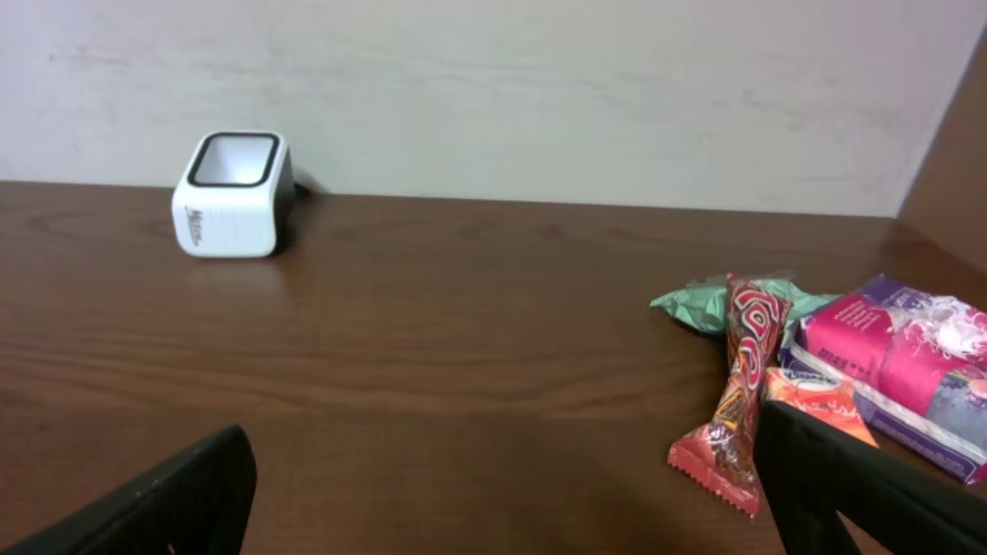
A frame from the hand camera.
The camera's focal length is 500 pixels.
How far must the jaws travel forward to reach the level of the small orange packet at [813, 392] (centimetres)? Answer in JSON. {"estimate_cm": 18.4}
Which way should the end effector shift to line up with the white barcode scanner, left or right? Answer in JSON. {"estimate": "left"}
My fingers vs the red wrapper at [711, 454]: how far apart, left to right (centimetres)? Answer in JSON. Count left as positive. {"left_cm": -12.4}
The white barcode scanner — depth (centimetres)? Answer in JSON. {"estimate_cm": 42.6}
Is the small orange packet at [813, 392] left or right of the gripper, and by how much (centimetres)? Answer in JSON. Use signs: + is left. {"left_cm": -20.4}
